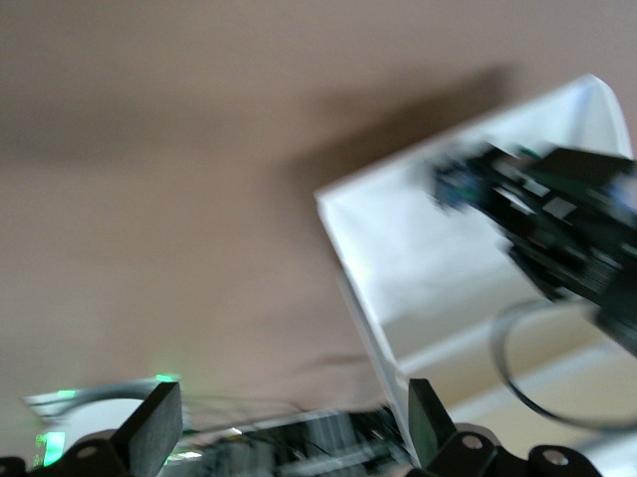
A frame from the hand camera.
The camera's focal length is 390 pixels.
Query: Side of the drawer at [418, 269] with respect to the end effector: left or right? Tell me briefly.
Result: From what I can see, right.
Query: What's the z-distance of the drawer at [418, 269] from the camera in cm? No need to be exact. Tell me briefly.
Result: Depth: 46 centimetres.
